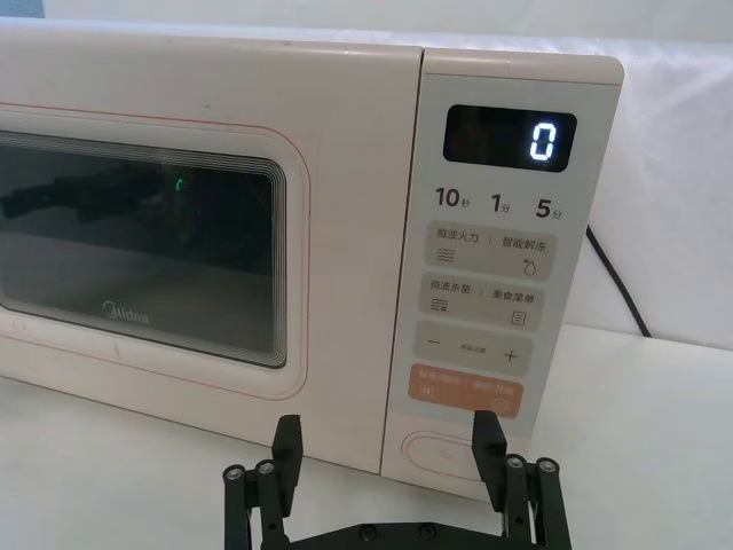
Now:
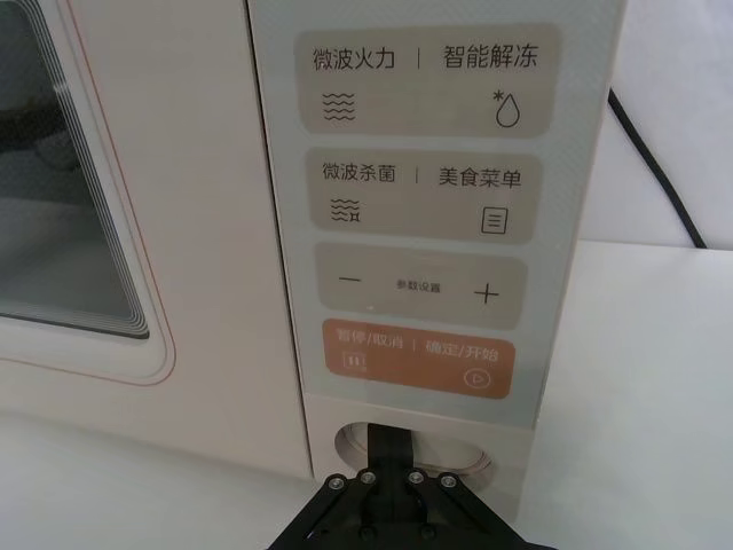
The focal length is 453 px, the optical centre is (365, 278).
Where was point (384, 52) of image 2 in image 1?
[473, 234]
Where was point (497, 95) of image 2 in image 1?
[525, 261]
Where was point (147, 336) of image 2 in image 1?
[281, 367]
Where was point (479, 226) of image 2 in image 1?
[510, 320]
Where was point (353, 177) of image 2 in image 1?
[447, 288]
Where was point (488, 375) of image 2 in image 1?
[506, 403]
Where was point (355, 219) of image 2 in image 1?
[444, 310]
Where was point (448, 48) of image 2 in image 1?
[505, 238]
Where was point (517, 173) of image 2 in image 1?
[532, 296]
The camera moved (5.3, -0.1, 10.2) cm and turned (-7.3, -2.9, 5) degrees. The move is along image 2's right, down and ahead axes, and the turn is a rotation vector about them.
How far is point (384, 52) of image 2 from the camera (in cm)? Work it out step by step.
In image 1: (473, 234)
Lens distortion: small
Corrected for the turn = (473, 234) rotated by (7.3, 2.9, -5) degrees = (493, 163)
Disparity in y = 163 − 52 = 111 px
Pixels from centre = 163 − 278 = -115 px
Depth = (focal length × move down − pixels from centre × move ahead) ÷ disparity = (453 × (-0.1) − (-115) × 10.2) ÷ 111 = (-45.3 − (-1173)) ÷ 111 = 1127.7 ÷ 111 = 10.2 cm
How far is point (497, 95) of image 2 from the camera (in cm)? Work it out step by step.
In image 1: (525, 261)
Lens distortion: small
Corrected for the turn = (525, 261) rotated by (7.3, 2.9, -5) degrees = (549, 186)
Disparity in y = 186 − 95 = 91 px
Pixels from centre = 186 − 278 = -92 px
Depth = (focal length × move down − pixels from centre × move ahead) ÷ disparity = (453 × (-0.1) − (-92) × 10.2) ÷ 91 = (-45.3 − (-938.4)) ÷ 91 = 893.1 ÷ 91 = 9.8 cm
